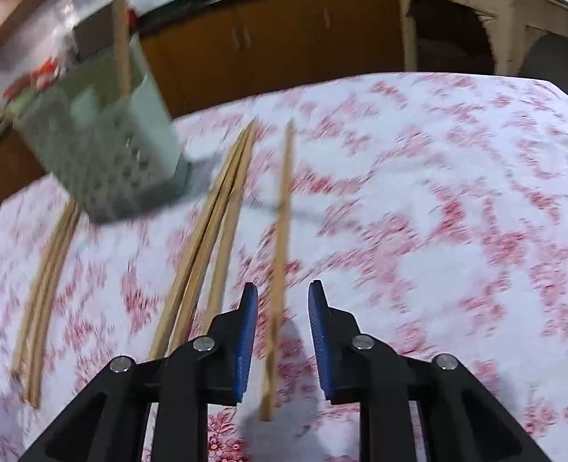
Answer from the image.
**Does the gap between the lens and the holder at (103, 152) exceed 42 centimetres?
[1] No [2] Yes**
1

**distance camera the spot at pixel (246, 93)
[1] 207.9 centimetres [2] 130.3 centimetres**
2

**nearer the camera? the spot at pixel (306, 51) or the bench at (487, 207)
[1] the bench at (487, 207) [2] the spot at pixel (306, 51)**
1

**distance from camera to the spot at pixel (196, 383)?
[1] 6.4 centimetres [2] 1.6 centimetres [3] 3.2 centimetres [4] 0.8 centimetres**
1

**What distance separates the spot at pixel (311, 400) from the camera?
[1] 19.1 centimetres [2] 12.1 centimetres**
2

